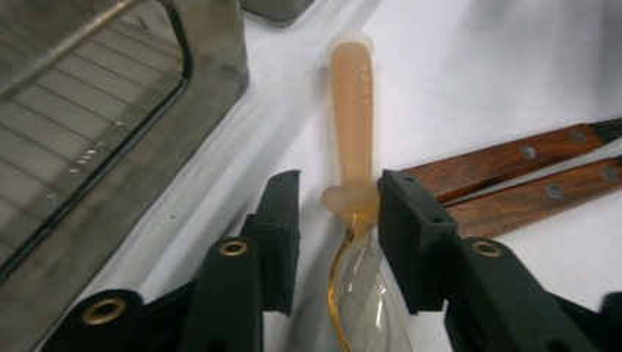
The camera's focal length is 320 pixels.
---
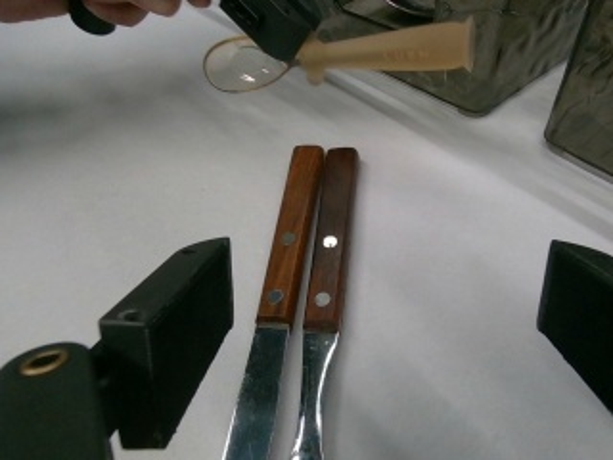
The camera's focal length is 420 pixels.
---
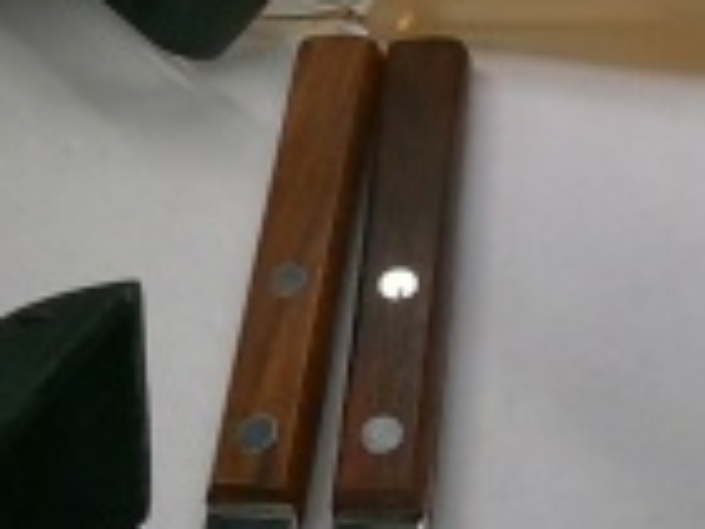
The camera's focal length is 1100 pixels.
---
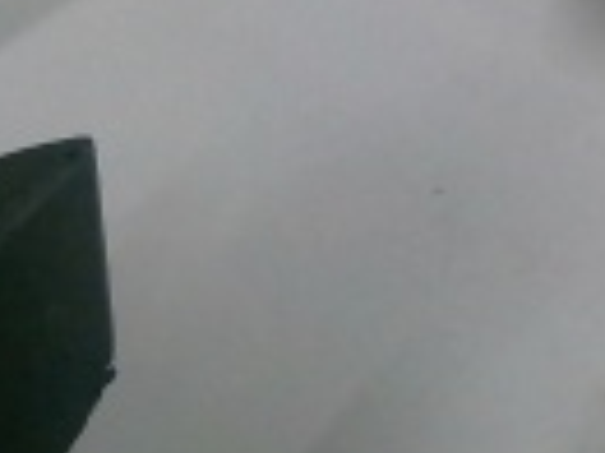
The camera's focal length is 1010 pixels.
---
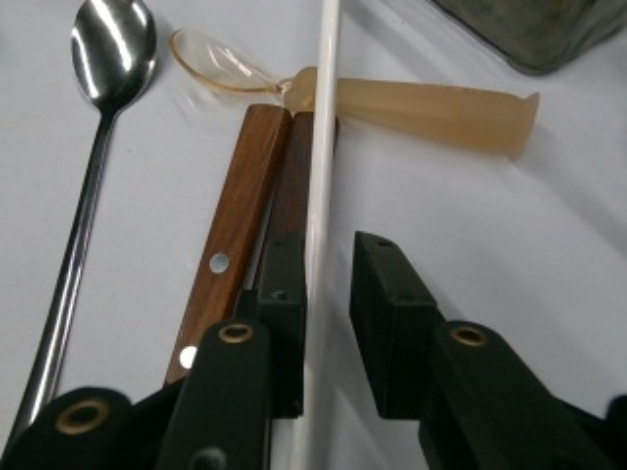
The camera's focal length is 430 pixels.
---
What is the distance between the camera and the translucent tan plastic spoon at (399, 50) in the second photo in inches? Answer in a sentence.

The distance from the camera to the translucent tan plastic spoon at (399, 50) in the second photo is 6.8 inches.

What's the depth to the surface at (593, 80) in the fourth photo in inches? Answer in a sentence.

From the lens, the surface at (593, 80) in the fourth photo is about 6.4 inches away.

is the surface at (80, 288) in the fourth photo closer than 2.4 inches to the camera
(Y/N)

N

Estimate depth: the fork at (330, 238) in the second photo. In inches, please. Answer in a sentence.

The fork at (330, 238) in the second photo lies at roughly 6.6 inches from the camera.

